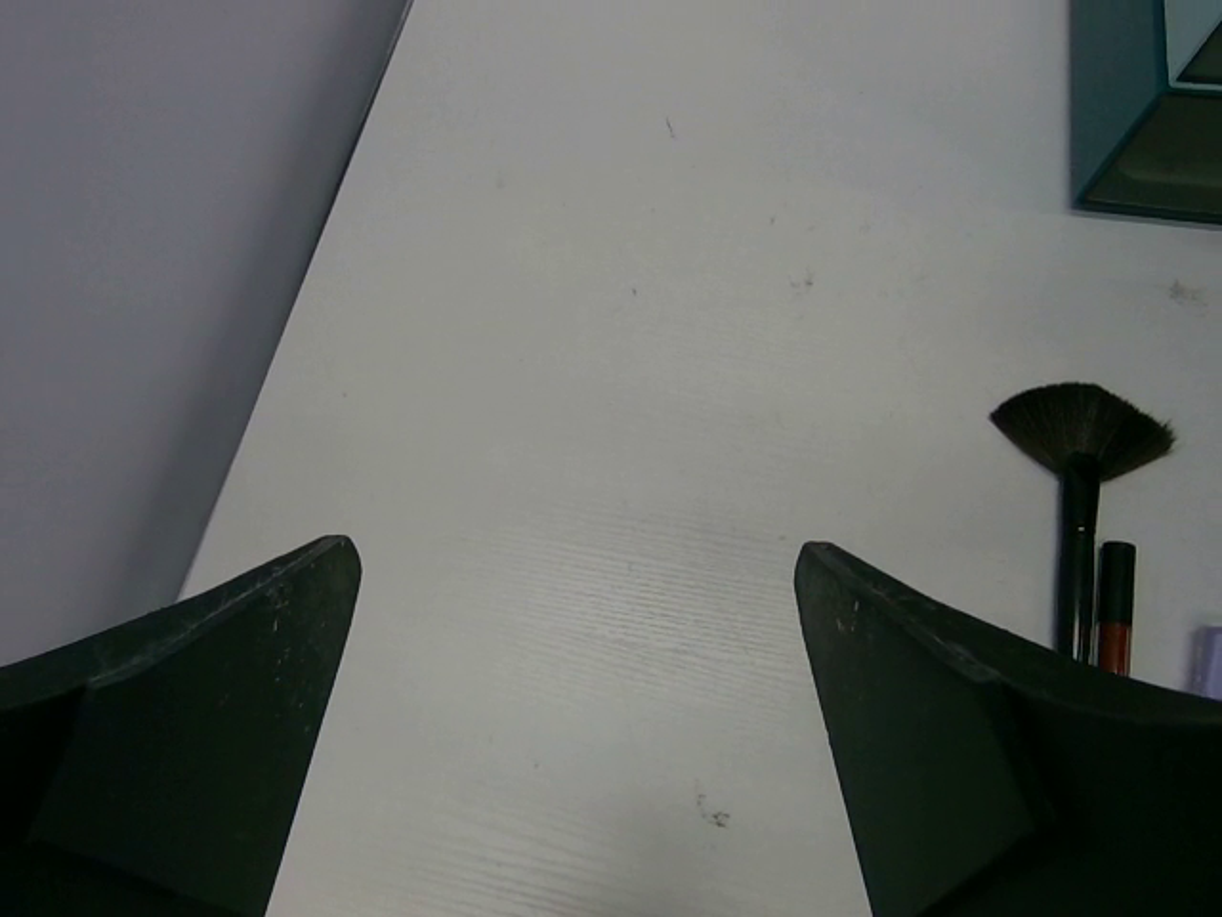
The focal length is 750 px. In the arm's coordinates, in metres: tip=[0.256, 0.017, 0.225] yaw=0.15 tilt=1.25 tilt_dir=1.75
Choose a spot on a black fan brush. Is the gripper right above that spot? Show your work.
Black fan brush: pixel (1075, 428)
Spot straight below the gripper: (627, 671)
Error right in the image ≈ 0.220 m
Error up in the image ≈ 0.111 m
Image right, in the arm's axes = (cos(yaw), sin(yaw)) = (cos(0.15), sin(0.15)) = (0.989, 0.149)
Image up, in the arm's axes = (-sin(yaw), cos(yaw)) = (-0.149, 0.989)
Move = error right × image right + error up × image up = 0.220 × (0.989, 0.149) + 0.111 × (-0.149, 0.989) = (0.201, 0.143) m
Target = tip + move = (0.256, 0.017) + (0.201, 0.143) = (0.457, 0.160) m
Distance to move = √(0.201² + 0.143²) = 0.247 m
Lined up (within 0.02 m)? 0.247 ≥ 0.02, so no
